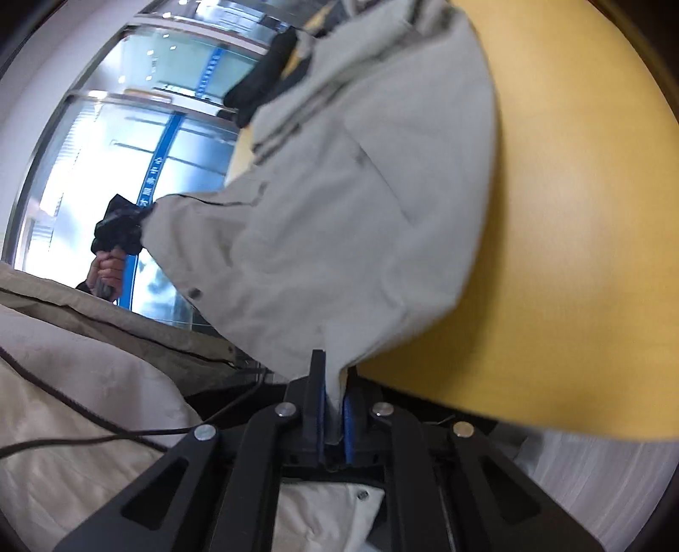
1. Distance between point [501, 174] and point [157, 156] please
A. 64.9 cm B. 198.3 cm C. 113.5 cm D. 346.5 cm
B. 198.3 cm
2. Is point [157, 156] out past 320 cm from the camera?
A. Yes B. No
B. No
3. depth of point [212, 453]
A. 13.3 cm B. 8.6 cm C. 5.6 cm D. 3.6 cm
C. 5.6 cm
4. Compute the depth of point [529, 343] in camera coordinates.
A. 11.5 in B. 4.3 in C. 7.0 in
B. 4.3 in
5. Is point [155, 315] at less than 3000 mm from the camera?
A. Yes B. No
A. Yes
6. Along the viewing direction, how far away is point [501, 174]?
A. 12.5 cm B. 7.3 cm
A. 12.5 cm
